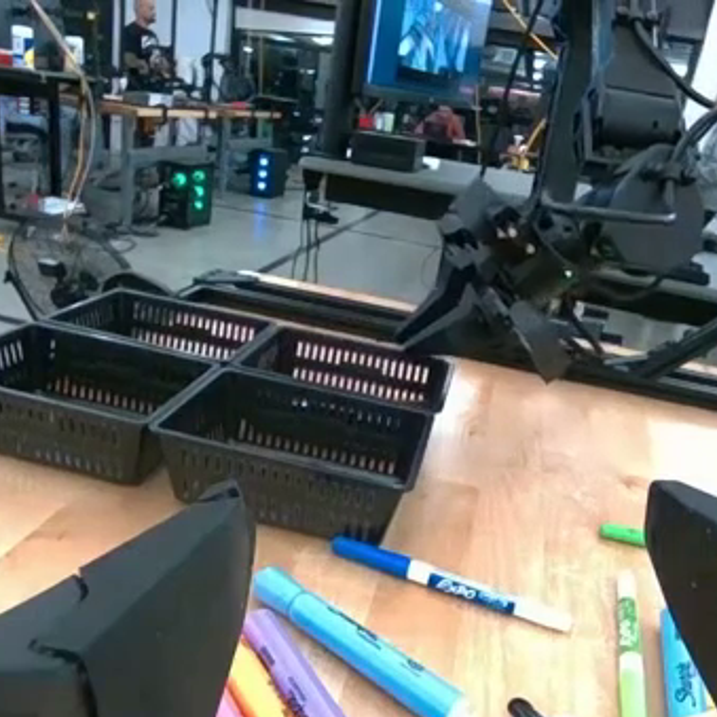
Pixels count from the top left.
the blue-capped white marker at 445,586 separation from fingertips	278 millimetres
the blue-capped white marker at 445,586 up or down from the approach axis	down
